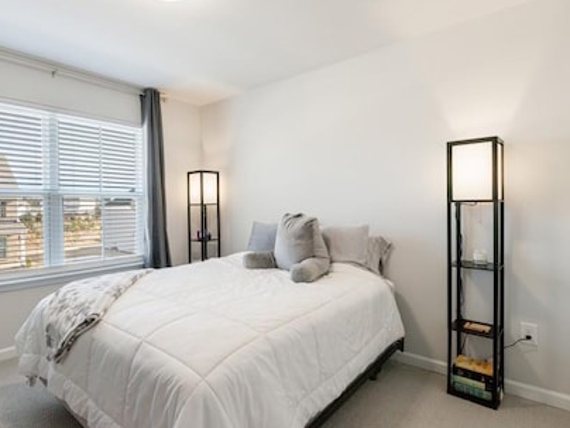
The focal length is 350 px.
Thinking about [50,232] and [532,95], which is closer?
[532,95]

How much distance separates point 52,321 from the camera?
1.76 meters

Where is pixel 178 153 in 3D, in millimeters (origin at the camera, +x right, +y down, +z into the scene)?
(-1268, -716, 3949)

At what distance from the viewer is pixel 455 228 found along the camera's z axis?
2576 millimetres

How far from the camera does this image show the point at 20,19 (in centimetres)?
208

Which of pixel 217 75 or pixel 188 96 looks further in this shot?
pixel 188 96

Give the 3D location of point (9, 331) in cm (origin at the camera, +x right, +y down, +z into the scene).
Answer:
(-224, 95, 261)

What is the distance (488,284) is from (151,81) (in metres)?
3.31

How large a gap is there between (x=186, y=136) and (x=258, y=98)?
102 cm

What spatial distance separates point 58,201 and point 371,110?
284 centimetres

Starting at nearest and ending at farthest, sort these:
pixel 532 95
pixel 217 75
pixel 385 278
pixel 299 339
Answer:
pixel 299 339
pixel 532 95
pixel 385 278
pixel 217 75

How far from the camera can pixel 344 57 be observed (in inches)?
118

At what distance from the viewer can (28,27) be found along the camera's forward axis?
2194 mm

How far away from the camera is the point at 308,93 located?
328 cm

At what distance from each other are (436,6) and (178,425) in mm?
2665

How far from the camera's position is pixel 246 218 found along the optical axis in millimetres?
3794

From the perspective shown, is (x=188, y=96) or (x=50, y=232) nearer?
(x=50, y=232)

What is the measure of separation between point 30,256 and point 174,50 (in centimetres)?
213

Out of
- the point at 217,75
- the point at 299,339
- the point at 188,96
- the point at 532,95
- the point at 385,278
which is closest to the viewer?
the point at 299,339

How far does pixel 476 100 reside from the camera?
8.25 feet

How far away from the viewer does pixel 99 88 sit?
3172 millimetres

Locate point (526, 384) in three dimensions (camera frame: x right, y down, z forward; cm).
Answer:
(147, 105, 241)

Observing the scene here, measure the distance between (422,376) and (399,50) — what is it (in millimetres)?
2398
